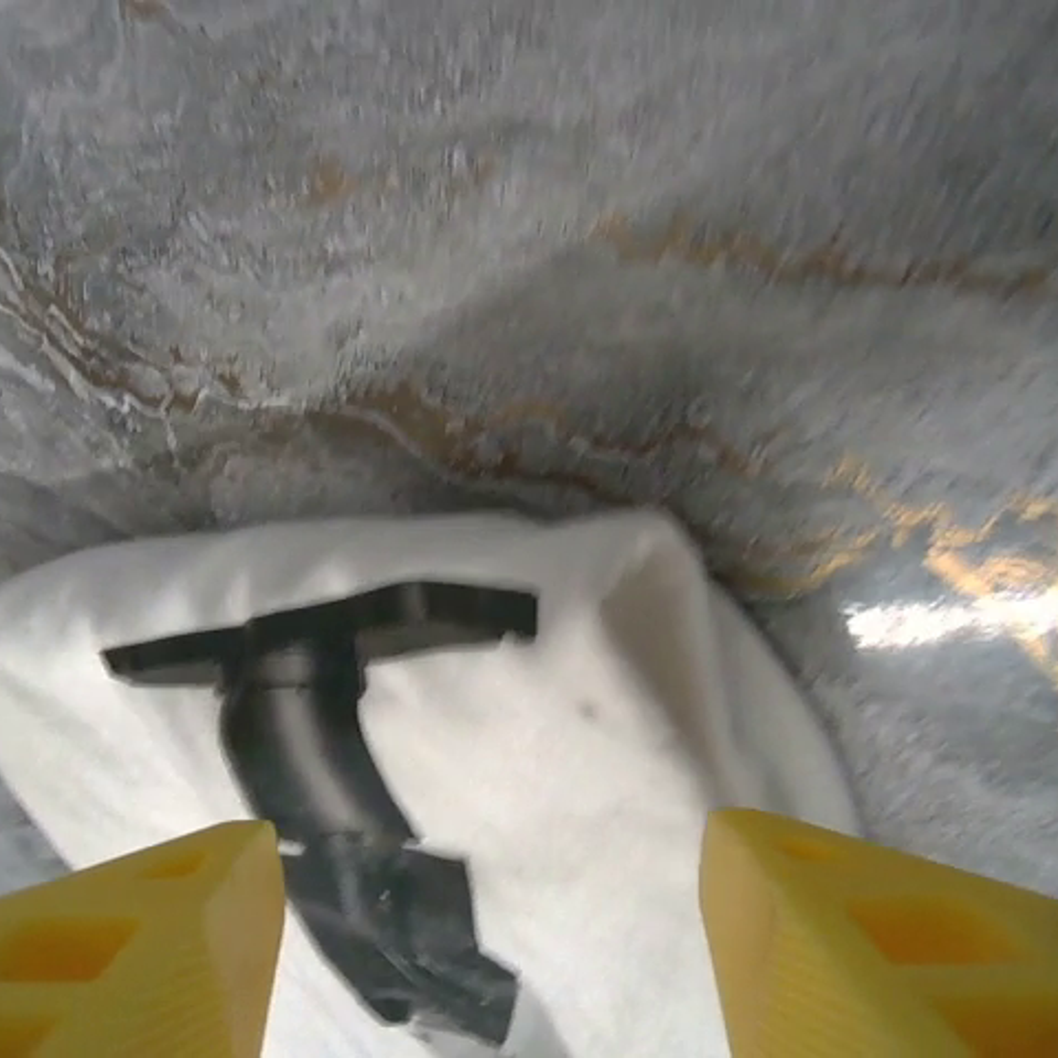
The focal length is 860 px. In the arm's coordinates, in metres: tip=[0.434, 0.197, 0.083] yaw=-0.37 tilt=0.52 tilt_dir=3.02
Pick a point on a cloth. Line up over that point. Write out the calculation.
Cloth: pixel (563, 761)
Going straight down, the gripper lands at: (569, 730)
Gap right in the picture ≈ -0.001 m
Gap up in the picture ≈ -0.007 m
Picture right, in the arm's axes = (cos(yaw), sin(yaw)) = (cos(-0.37), sin(-0.37)) = (0.932, -0.362)
Picture up, in the arm's axes = (-sin(yaw), cos(yaw)) = (0.362, 0.932)
Move = gap right × picture right + gap up × picture up = -0.001 × (0.932, -0.362) + (-0.007) × (0.362, 0.932) = (-0.003, -0.006) m
Goal = tip + move = (0.434, 0.197) + (-0.003, -0.006) = (0.431, 0.191) m
Length of the move = √((-0.003)² + (-0.006)²) = 0.007 m
Lined up before the move (within 0.02 m)? 0.007 < 0.02, so yes
